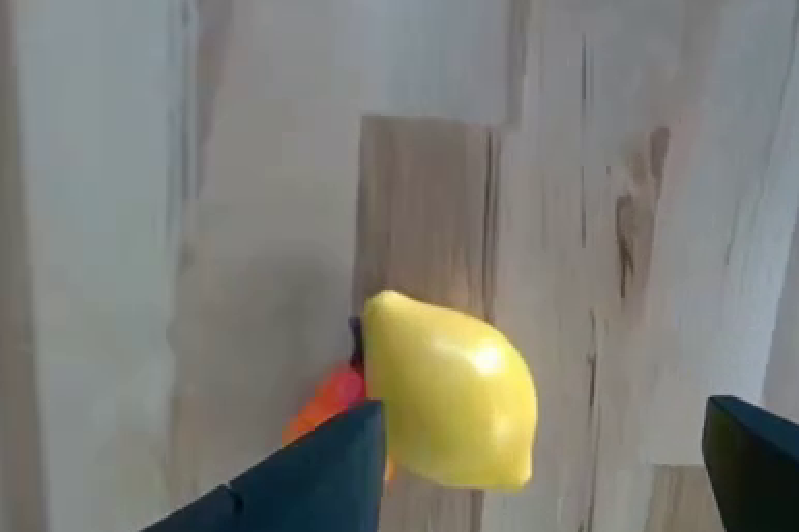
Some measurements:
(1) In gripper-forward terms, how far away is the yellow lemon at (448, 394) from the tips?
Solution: Still 2.2 inches.
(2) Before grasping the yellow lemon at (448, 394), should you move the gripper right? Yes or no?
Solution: No.
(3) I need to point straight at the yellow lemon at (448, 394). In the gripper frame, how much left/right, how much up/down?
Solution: Shift 0.9 inches to the left and 0.9 inches down.
